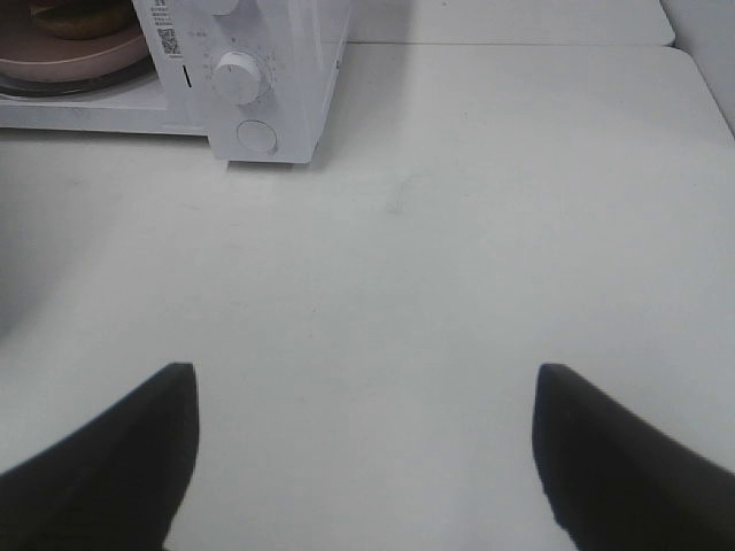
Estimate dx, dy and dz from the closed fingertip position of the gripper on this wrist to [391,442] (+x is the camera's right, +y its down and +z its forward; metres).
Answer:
(0.015, 0.089, 0.244)

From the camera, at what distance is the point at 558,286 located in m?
0.444

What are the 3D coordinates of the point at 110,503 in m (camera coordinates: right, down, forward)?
(-0.035, 0.035, 0.080)

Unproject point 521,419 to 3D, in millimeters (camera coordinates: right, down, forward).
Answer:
(99, 107, 372)

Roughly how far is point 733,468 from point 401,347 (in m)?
0.214

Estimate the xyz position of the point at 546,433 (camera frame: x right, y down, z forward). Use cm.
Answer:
(3.6, 3.6, 11.5)

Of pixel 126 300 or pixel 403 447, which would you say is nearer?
pixel 403 447

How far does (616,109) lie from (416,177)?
0.234 meters

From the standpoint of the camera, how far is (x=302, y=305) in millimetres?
441

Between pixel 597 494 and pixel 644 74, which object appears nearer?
pixel 597 494

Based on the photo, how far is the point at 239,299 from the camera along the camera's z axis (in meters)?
0.448

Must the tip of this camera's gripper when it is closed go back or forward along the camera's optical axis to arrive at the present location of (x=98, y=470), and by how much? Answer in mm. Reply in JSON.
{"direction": "back", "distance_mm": 44}

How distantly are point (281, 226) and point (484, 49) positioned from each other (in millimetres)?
361

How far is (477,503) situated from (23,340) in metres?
0.343

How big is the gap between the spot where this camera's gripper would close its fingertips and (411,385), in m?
0.279

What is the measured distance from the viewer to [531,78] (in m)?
0.644

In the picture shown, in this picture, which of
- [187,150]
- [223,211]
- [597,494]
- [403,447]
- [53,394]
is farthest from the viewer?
[187,150]

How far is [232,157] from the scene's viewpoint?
0.535 metres

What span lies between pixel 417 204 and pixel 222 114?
187mm

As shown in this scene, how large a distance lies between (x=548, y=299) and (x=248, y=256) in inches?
9.54

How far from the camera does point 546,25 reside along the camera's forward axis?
0.718 m

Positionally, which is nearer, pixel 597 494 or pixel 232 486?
pixel 597 494

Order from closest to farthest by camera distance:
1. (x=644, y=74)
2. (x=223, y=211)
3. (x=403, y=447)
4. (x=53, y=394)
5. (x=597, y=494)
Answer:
(x=597, y=494) < (x=403, y=447) < (x=53, y=394) < (x=223, y=211) < (x=644, y=74)

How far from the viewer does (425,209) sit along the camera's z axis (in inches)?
20.02

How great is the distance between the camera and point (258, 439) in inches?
14.58

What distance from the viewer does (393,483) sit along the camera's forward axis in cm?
34.7

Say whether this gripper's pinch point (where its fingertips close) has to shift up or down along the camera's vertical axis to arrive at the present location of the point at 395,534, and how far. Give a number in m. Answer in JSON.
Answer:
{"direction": "down", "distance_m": 0.128}
